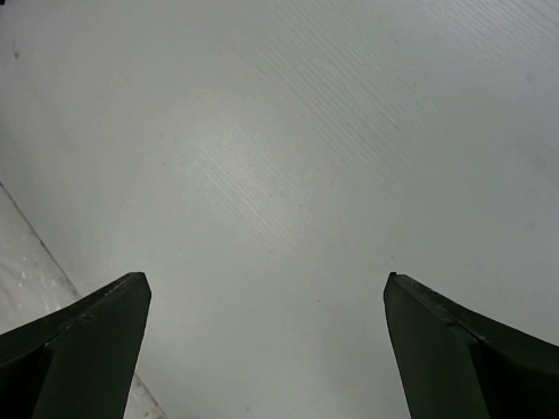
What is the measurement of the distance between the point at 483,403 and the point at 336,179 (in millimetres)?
260

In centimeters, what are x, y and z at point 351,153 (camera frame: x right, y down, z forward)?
(5.1, -4.0, 32.6)

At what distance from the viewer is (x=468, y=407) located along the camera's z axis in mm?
86

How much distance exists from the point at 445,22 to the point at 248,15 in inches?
5.75

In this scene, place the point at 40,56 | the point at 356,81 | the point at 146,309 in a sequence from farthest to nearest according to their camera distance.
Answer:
the point at 40,56 > the point at 356,81 > the point at 146,309

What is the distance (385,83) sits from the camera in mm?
310

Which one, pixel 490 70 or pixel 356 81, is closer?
pixel 490 70

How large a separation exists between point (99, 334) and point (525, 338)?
3.67 inches

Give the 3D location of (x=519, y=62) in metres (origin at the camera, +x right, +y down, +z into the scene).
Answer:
(0.143, -0.088, 0.273)

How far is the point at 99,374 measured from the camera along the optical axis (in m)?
0.105

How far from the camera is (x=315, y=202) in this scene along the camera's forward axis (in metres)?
0.343

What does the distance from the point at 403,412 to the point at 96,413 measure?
286 millimetres

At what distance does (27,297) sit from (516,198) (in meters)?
0.523

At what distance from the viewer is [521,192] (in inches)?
11.07

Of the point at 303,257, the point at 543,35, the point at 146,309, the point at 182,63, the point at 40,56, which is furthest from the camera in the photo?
the point at 40,56

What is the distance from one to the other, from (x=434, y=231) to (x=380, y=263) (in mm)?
44

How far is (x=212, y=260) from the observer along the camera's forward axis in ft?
1.293

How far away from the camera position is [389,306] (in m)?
0.142

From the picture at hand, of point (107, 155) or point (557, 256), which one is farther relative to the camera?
point (107, 155)

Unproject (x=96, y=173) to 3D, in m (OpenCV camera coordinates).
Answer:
(-0.185, -0.036, 0.446)

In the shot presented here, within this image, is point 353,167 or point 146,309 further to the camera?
point 353,167

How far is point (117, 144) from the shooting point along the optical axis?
427 mm

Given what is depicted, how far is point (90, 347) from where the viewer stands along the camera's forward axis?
100mm
